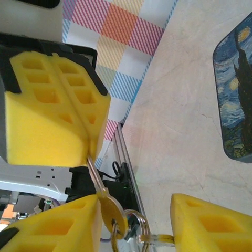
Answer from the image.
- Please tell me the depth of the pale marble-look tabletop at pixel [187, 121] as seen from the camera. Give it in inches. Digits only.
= 14.2
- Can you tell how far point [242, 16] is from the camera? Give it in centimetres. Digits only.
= 29.9
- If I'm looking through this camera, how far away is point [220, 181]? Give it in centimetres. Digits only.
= 25.8
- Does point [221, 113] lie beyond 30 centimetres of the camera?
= no
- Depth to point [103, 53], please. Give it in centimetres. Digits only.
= 64.4
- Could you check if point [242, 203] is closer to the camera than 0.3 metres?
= yes
